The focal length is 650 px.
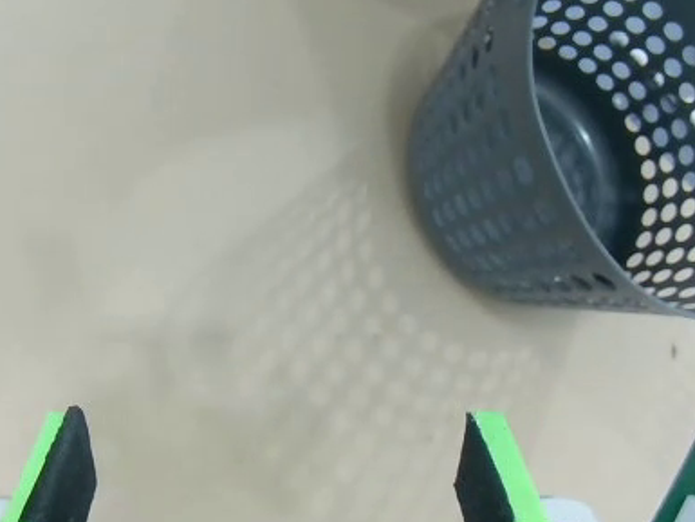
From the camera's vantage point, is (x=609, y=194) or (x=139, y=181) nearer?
(x=139, y=181)

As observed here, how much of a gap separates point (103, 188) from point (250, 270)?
0.112 metres

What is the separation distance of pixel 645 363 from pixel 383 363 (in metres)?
0.240

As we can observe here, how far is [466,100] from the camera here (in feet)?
1.138

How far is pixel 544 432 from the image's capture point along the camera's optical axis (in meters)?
0.477

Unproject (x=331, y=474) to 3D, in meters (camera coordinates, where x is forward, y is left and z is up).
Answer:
(0.426, 0.009, -0.144)

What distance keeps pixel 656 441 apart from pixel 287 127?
402mm

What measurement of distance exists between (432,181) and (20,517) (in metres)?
0.357

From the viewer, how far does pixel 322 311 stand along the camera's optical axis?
440 mm

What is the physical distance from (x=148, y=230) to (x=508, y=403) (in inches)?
11.27

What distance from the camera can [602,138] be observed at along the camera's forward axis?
49.6 centimetres

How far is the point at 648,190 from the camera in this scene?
472 millimetres

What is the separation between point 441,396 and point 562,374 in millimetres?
106

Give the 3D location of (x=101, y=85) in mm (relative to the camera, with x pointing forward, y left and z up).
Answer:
(419, 168, 122)

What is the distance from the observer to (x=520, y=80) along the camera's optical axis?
281 millimetres

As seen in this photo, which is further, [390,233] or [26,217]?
[390,233]

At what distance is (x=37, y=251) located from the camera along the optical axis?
1.281 ft

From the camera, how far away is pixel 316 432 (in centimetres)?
42.7

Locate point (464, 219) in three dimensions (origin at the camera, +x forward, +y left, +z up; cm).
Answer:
(39.3, -7.1, 2.5)

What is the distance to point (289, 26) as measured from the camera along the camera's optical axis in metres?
0.466
